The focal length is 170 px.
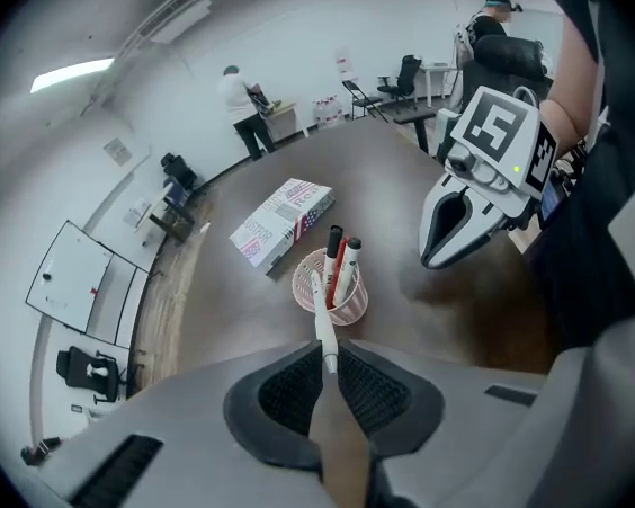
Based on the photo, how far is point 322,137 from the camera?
0.700 meters

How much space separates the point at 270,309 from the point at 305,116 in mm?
3682

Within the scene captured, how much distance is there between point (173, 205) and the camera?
94.85 inches

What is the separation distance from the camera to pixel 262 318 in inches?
12.44

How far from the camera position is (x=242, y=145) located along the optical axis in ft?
9.813

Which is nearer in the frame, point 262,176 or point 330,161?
point 330,161

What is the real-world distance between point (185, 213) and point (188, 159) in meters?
1.322

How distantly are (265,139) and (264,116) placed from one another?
318 millimetres

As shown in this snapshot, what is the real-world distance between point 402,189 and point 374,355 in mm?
391

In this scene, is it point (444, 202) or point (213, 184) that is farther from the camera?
point (213, 184)

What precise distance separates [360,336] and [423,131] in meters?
1.042

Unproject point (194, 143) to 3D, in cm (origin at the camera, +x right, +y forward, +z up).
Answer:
(-248.9, 266.9, 220.4)

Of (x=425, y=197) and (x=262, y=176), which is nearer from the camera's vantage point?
(x=425, y=197)

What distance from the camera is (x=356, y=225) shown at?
353 millimetres

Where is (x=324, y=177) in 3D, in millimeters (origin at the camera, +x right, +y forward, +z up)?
(21, 499, 237)

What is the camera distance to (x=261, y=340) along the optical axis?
0.955ft

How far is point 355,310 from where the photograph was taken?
218 mm

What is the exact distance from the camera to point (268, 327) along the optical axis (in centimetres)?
30.1

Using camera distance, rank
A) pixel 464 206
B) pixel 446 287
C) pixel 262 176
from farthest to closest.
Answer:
pixel 262 176 > pixel 446 287 > pixel 464 206

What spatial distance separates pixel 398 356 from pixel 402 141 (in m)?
0.650

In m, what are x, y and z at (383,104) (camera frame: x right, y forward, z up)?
(1.332, 2.747, 3.182)

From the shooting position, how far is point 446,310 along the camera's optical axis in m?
0.207

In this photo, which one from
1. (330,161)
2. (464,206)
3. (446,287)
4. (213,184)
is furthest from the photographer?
(213,184)
